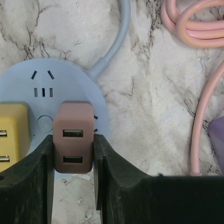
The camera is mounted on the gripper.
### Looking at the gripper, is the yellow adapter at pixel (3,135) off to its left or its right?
Left.

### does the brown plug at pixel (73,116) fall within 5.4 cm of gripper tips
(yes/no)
Yes.

